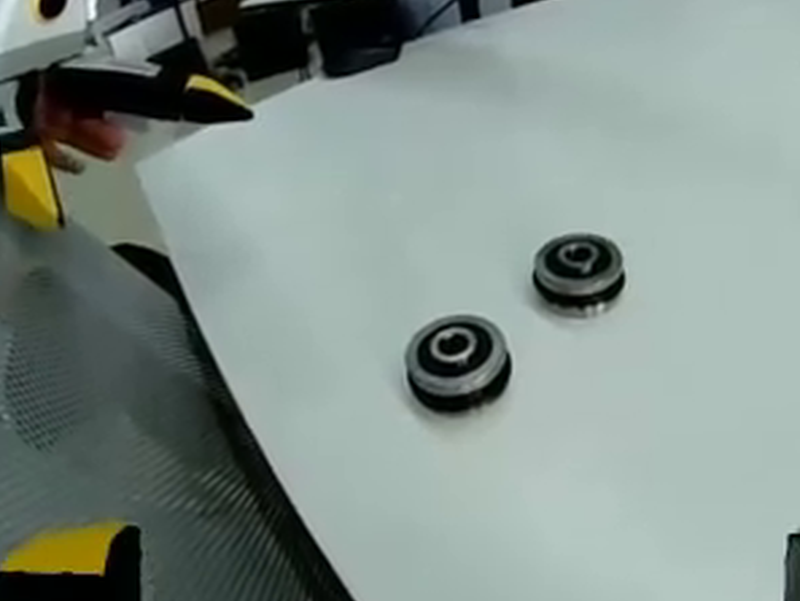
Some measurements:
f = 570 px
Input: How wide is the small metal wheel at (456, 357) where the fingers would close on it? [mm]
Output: 41 millimetres
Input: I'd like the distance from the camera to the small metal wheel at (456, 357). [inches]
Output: 8.8 inches
